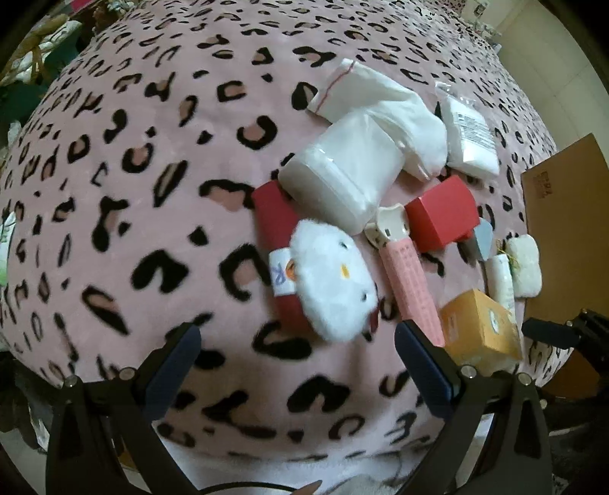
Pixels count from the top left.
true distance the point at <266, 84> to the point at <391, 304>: 8.7 inches.
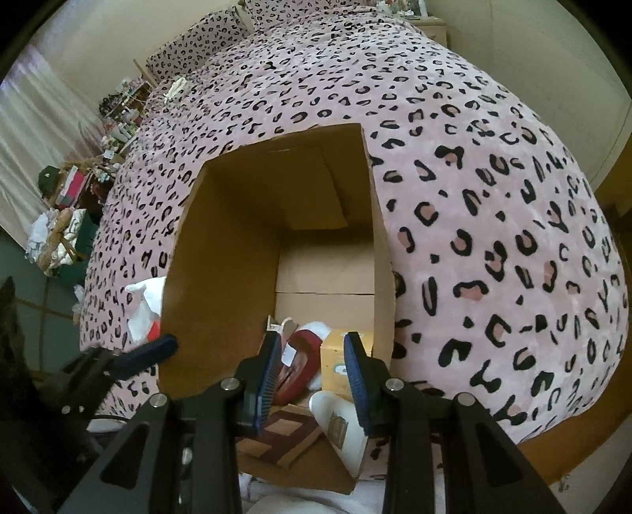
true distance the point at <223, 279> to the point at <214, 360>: 3.1 inches.
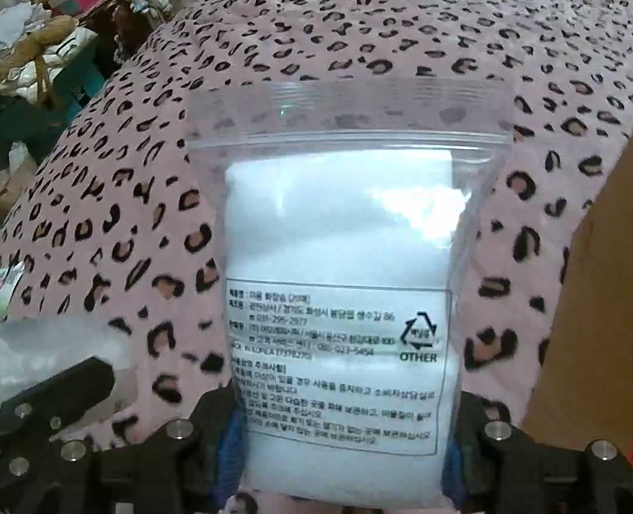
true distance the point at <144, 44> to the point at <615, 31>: 42.0 inches.
